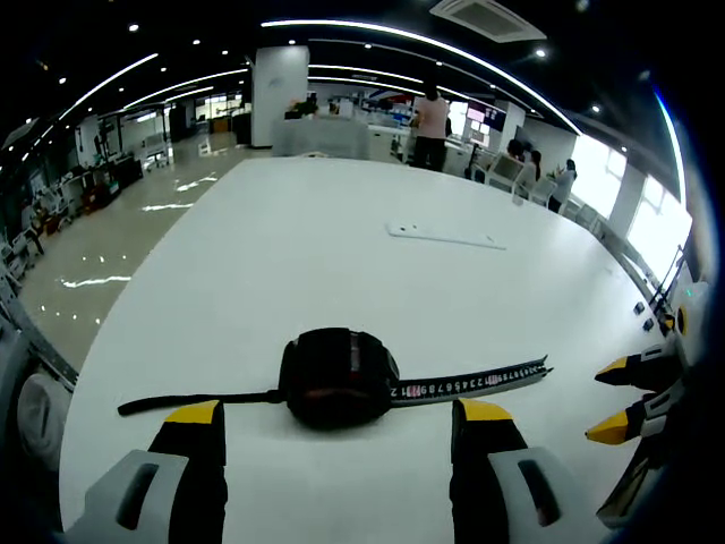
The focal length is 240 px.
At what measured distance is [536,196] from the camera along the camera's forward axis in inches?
103.03

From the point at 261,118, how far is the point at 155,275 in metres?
5.533

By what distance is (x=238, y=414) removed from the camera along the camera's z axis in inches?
7.04

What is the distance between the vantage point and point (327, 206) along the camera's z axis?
495 millimetres

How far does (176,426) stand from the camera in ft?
0.212

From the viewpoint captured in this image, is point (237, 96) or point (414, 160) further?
point (237, 96)

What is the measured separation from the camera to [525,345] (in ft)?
0.888

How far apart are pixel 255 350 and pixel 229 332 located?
40 mm

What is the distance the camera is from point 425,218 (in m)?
0.520

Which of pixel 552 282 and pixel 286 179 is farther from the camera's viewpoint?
pixel 286 179

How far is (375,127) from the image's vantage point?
276.5cm

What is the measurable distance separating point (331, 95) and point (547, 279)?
6.436 m

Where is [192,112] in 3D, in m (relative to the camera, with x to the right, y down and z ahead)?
(-3.925, -4.382, 3.844)

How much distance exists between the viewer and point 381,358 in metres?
0.166

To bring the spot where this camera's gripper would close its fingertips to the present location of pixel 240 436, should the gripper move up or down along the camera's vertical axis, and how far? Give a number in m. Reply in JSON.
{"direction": "down", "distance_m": 0.071}

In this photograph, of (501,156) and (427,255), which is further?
(501,156)

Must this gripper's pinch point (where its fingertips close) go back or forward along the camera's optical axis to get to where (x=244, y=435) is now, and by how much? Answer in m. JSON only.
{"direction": "forward", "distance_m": 0.050}

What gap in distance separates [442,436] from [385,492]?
75mm

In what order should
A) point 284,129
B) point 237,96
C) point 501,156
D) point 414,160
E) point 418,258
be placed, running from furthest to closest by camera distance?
point 237,96 → point 414,160 → point 501,156 → point 284,129 → point 418,258

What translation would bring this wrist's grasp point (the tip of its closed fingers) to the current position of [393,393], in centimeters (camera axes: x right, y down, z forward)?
(3.9, 4.1, 9.0)

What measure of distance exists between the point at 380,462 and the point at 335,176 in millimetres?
708

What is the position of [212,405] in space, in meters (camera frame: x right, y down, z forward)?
(-0.060, 0.052, 0.085)

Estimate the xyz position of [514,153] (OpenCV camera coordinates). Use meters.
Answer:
(2.125, -1.708, 2.159)

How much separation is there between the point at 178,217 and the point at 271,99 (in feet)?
12.507

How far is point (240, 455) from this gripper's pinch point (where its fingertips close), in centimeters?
13.0

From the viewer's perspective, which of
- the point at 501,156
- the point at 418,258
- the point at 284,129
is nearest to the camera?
the point at 418,258

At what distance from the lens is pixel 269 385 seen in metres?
0.205
